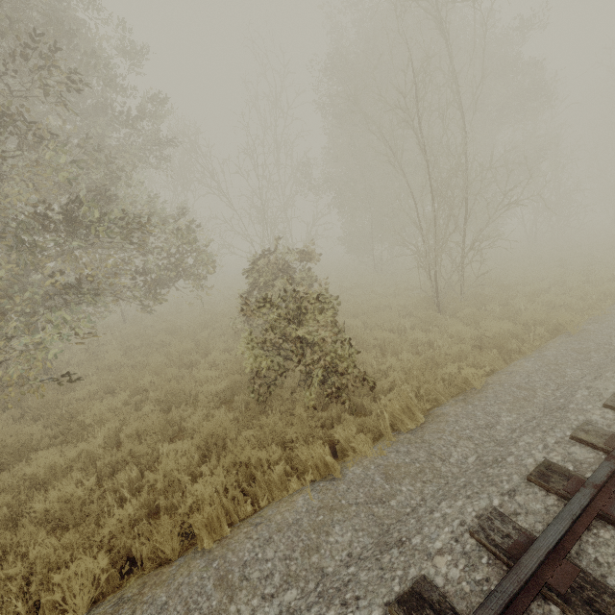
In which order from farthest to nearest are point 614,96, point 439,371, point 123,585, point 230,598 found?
1. point 614,96
2. point 439,371
3. point 123,585
4. point 230,598

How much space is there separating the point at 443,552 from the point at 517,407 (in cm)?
284

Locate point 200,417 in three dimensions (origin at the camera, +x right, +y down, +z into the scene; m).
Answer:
(-2.02, 2.07, 5.79)

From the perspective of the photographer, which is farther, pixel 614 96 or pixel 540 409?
pixel 614 96

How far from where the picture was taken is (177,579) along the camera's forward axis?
2.92 metres

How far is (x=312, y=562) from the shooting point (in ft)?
9.36

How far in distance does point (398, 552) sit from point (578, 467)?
223cm

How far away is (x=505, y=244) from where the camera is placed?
79.4ft

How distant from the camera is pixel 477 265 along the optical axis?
16.3 metres

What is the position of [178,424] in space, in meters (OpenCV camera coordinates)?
(-2.61, 2.36, 6.21)

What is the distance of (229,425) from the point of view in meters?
5.11

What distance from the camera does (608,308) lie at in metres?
8.18

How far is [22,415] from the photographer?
768 centimetres

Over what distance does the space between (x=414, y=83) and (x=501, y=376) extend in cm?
828

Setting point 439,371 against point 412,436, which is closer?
point 412,436

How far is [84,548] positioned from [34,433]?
371 cm

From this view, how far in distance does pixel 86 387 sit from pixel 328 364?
20.7 ft

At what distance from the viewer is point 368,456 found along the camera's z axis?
4.14 m

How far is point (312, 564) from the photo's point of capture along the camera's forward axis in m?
2.83

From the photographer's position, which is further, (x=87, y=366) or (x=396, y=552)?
(x=87, y=366)

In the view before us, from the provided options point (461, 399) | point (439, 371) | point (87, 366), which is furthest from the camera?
point (87, 366)

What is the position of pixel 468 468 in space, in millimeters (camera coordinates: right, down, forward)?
(1891, 1891, 3613)
